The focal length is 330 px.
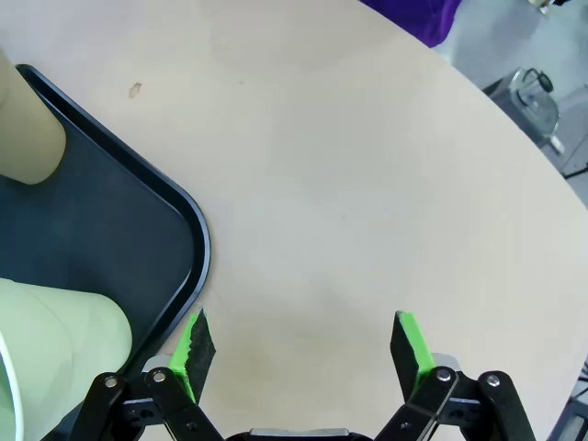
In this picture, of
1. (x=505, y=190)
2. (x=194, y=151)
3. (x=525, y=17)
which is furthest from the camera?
(x=525, y=17)

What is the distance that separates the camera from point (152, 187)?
0.241 meters

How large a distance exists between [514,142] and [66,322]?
0.415 metres

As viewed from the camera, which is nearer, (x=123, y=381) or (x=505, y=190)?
(x=123, y=381)

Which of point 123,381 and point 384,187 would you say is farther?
point 384,187

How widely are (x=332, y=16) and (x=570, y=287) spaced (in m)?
0.400

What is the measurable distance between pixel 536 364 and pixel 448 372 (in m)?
0.290

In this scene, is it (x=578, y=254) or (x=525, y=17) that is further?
(x=525, y=17)

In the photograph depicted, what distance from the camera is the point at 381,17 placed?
305 mm

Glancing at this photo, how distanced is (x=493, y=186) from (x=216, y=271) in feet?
0.885

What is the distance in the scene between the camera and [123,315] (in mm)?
220

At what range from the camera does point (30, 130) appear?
179 mm

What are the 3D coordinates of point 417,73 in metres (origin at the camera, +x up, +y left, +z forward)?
(0.158, -0.120, 0.297)

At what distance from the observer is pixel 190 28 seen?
0.891 feet

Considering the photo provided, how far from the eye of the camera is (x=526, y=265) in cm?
28.4

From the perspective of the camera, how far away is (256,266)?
0.248 metres

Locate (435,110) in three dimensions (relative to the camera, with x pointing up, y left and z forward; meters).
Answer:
(0.116, -0.134, 0.293)

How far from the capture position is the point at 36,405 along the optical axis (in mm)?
82

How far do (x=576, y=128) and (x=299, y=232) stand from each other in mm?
2066

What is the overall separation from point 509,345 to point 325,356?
188 mm

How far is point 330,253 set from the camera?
0.257m

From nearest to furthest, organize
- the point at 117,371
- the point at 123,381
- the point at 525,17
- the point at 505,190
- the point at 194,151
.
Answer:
1. the point at 123,381
2. the point at 117,371
3. the point at 194,151
4. the point at 505,190
5. the point at 525,17

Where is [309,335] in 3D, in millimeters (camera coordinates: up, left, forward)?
(-81, -8, 246)
